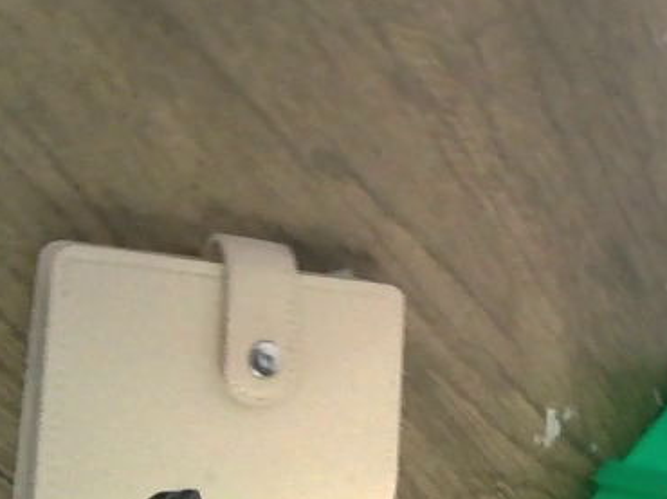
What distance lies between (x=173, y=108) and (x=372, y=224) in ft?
0.247

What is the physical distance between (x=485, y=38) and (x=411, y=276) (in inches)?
4.26

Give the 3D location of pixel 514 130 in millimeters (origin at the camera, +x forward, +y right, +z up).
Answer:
(292, 76, 50)

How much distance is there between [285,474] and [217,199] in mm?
81

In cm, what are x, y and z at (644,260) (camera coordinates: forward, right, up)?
(34.1, 15.7, -0.5)

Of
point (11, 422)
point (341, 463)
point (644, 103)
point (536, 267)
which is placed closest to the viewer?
point (11, 422)

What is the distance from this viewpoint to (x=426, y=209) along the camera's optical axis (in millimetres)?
259

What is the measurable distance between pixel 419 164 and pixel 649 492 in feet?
0.542

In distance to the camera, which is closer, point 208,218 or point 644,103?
point 208,218

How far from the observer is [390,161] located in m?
0.252

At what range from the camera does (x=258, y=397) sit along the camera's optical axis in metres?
0.195

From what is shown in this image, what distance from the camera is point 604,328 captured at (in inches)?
12.44

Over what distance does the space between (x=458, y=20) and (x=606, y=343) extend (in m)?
0.160

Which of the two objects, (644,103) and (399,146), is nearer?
(399,146)

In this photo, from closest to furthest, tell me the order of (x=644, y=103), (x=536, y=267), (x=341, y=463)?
(x=341, y=463) < (x=536, y=267) < (x=644, y=103)

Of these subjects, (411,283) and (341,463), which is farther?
(411,283)

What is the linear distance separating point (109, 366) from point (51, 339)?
1.4cm

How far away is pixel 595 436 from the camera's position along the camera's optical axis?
30.6cm

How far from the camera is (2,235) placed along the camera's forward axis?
0.594 feet

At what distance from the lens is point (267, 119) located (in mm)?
226

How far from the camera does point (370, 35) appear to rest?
25.2 centimetres

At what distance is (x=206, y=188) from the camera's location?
8.34 inches

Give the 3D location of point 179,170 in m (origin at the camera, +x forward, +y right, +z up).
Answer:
(0.208, -0.043, 0.022)
